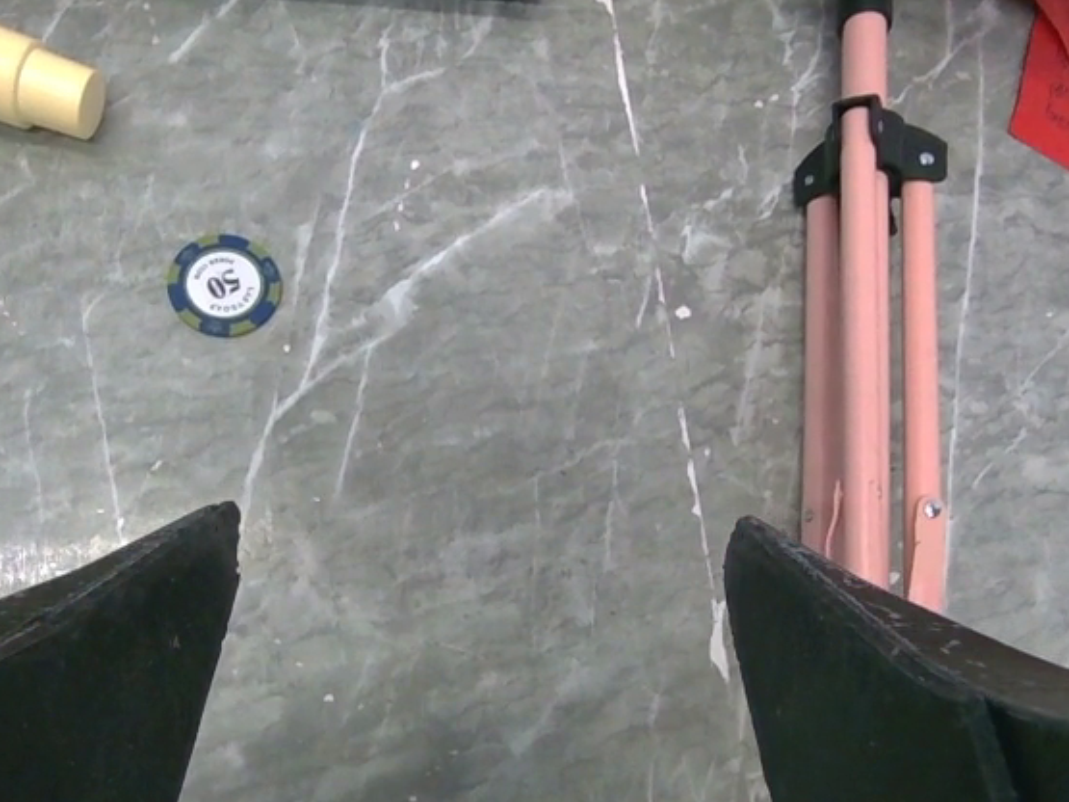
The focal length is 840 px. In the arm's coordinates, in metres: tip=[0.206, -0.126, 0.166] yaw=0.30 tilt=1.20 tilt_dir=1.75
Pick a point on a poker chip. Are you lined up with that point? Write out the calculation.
Poker chip: at (226, 284)
Spot straight below the gripper: (375, 603)
Gap right in the image ≈ -0.062 m
Gap up in the image ≈ 0.112 m
Image right, in the arm's axes = (cos(yaw), sin(yaw)) = (cos(0.30), sin(0.30)) = (0.955, 0.296)
Image up, in the arm's axes = (-sin(yaw), cos(yaw)) = (-0.296, 0.955)
Move = gap right × image right + gap up × image up = -0.062 × (0.955, 0.296) + 0.112 × (-0.296, 0.955) = (-0.092, 0.089) m
New position = tip + move = (0.206, -0.126) + (-0.092, 0.089) = (0.114, -0.037) m
Distance to move = √((-0.092)² + 0.089²) = 0.128 m
Lined up (within 0.02 m)? 0.128 ≥ 0.02, so no
